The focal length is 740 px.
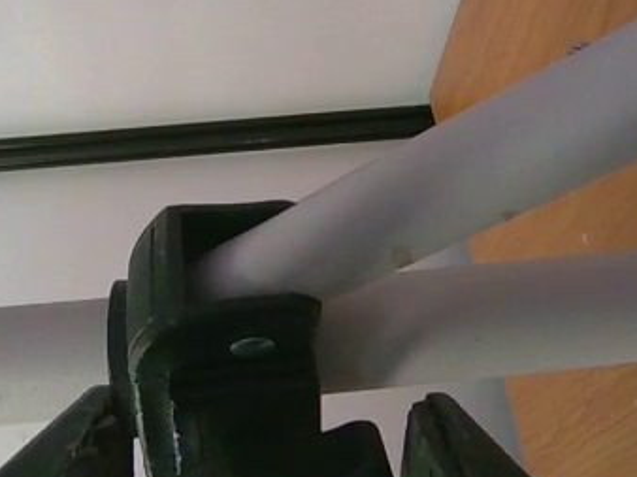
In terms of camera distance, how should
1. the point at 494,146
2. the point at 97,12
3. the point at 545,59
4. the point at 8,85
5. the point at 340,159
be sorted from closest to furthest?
the point at 494,146 < the point at 545,59 < the point at 97,12 < the point at 8,85 < the point at 340,159

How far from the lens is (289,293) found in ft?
0.299

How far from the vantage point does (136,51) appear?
27.83 inches

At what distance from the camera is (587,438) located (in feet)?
1.778

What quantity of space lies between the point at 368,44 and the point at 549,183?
2.287 ft

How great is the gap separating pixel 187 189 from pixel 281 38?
0.221 m

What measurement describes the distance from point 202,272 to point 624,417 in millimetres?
456

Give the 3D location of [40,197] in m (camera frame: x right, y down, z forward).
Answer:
(-0.317, -0.047, 0.820)

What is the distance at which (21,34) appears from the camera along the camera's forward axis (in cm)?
66.0

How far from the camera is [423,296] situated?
0.113m

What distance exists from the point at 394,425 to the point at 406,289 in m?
0.663

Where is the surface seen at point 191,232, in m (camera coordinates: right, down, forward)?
(-0.016, -0.001, 0.095)

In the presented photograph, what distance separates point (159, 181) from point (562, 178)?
795 millimetres

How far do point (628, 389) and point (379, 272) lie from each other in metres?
0.437

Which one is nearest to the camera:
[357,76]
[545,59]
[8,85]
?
[545,59]

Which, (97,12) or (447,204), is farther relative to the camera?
(97,12)

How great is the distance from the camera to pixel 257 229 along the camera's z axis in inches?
3.67

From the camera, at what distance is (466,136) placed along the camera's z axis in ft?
0.271

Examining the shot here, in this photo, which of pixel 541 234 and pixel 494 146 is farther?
pixel 541 234

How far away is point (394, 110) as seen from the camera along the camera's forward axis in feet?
2.854

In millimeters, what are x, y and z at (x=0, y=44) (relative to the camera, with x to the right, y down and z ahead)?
(-303, -184, 668)

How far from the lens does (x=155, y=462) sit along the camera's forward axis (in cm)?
10.5

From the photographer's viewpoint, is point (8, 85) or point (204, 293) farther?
point (8, 85)
